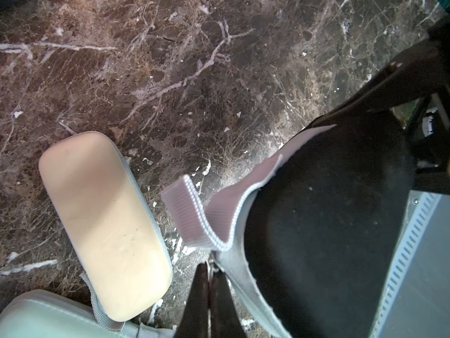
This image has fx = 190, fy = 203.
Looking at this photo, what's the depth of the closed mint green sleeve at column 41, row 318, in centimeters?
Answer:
I'd say 17.3 cm.
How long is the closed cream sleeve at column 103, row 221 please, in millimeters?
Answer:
Around 173 mm, longest side.
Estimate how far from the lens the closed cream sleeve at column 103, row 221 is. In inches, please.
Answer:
About 7.2 in from the camera.
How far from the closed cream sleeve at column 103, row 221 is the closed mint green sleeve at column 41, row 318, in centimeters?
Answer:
Roughly 9.5 cm.
